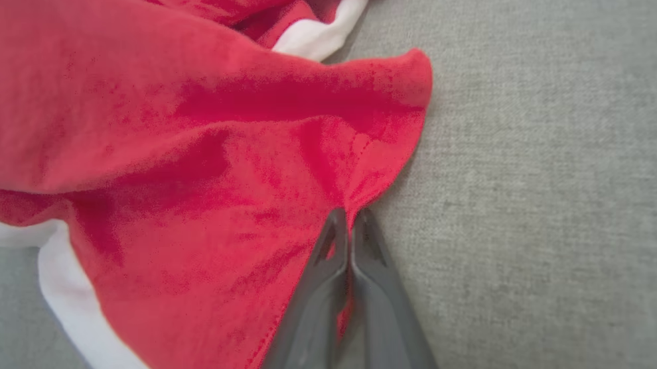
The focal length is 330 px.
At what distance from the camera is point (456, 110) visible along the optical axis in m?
0.111

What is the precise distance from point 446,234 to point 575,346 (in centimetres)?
4.0

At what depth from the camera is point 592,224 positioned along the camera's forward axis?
7.3 cm

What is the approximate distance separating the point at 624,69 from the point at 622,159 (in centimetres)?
3.5

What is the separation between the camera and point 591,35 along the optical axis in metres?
0.104

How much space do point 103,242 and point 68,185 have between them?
0.088 feet

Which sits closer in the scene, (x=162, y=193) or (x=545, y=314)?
(x=545, y=314)

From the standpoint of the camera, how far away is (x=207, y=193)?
13.0 centimetres

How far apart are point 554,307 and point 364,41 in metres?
0.136

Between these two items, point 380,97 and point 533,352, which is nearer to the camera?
point 533,352

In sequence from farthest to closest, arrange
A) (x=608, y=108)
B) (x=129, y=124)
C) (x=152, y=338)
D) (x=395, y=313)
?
(x=129, y=124) → (x=152, y=338) → (x=608, y=108) → (x=395, y=313)

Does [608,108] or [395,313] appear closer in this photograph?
[395,313]

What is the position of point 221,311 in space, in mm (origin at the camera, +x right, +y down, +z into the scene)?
(-34, 41, 104)

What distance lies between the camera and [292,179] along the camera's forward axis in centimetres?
11.7

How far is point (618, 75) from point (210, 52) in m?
0.132

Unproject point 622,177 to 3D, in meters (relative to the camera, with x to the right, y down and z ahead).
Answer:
(0.077, -0.002, 0.076)

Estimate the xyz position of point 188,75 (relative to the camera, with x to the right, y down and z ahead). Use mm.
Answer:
(-47, -37, 118)

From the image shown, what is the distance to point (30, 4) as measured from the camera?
129mm

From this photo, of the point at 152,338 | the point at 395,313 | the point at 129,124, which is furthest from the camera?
the point at 129,124

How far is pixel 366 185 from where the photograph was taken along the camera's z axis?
10.7cm

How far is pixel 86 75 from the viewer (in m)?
0.130

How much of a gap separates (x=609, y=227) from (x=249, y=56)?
4.56 inches

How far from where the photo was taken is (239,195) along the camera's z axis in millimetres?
124
